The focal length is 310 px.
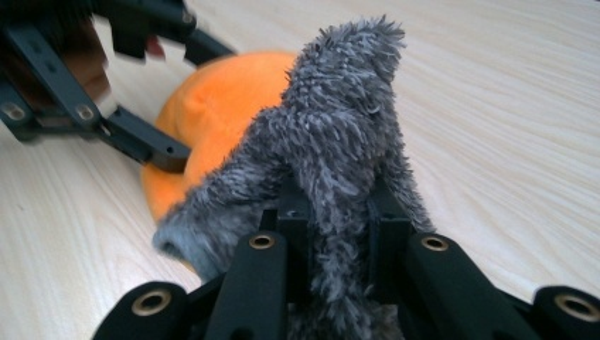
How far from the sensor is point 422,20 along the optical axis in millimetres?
346

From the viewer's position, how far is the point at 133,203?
0.212 meters

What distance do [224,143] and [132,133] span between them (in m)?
0.049

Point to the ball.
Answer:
(212, 112)

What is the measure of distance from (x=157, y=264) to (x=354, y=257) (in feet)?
0.489

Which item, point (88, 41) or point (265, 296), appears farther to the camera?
point (88, 41)

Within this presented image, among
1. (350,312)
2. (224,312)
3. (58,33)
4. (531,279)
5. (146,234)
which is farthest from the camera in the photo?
(146,234)

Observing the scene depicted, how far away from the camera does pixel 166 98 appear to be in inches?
11.10

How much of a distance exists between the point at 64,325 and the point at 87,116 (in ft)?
0.389

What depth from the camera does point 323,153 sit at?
0.267 ft

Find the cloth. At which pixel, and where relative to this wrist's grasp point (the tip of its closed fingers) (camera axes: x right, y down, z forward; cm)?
(340,155), offset (0.2, -1.0, -3.1)

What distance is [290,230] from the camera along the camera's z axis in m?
0.072

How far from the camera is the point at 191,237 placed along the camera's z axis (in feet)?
0.288

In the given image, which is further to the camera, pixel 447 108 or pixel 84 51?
pixel 447 108

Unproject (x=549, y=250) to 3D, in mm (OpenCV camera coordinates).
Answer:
(144, 46, 176)

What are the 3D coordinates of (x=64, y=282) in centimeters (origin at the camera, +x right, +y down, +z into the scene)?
(-13.8, 6.6, 18.0)

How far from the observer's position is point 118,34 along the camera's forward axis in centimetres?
17.8

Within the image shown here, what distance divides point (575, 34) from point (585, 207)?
0.738 ft

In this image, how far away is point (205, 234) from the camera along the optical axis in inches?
3.43
